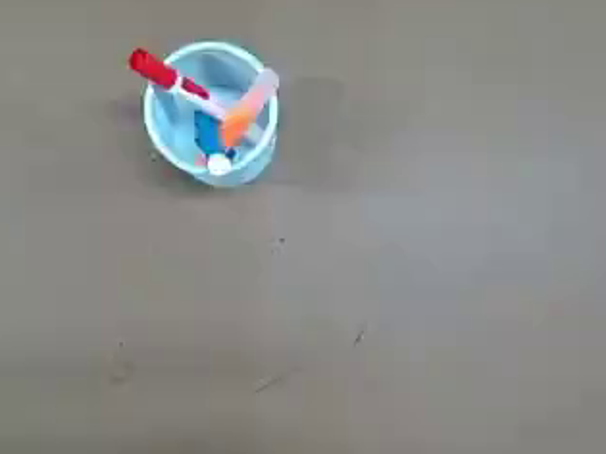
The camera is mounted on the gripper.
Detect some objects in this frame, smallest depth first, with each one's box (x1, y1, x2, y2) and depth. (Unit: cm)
- red marker: [127, 48, 225, 121], 47.3 cm
- orange pink marker: [221, 67, 279, 148], 52.3 cm
- light blue cup: [142, 40, 279, 187], 53.4 cm
- blue marker: [194, 110, 235, 175], 54.1 cm

